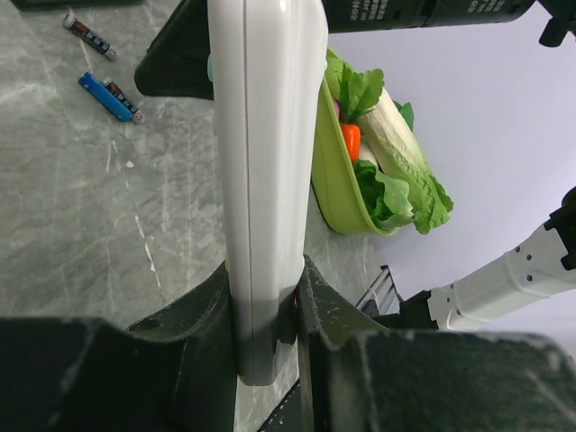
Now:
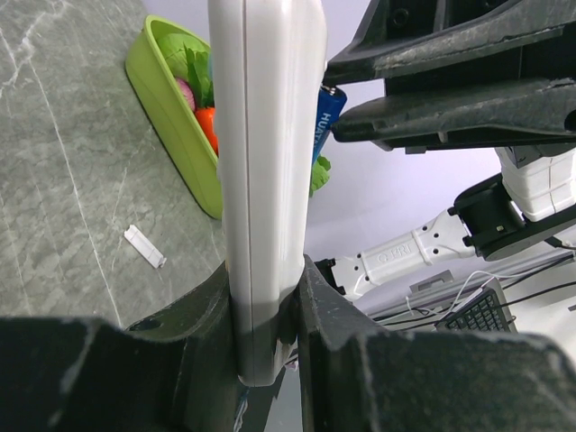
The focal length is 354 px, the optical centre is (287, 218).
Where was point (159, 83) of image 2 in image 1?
hidden
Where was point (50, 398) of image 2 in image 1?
on the gripper
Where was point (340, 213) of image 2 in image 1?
[450, 262]
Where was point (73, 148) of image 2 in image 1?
hidden
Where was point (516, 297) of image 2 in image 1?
out of view
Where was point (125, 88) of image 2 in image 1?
hidden
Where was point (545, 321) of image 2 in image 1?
out of view
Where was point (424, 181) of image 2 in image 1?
hidden
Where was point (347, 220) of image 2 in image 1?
[456, 272]
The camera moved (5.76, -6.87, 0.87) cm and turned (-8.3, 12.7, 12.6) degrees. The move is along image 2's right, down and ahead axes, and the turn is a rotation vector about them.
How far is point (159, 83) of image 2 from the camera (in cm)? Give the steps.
In image 1: hidden, so can't triangulate
Depth ≈ 51.2 cm
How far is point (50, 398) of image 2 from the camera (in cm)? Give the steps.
In image 1: it moves with the camera, so can't triangulate
Depth ≈ 3.0 cm
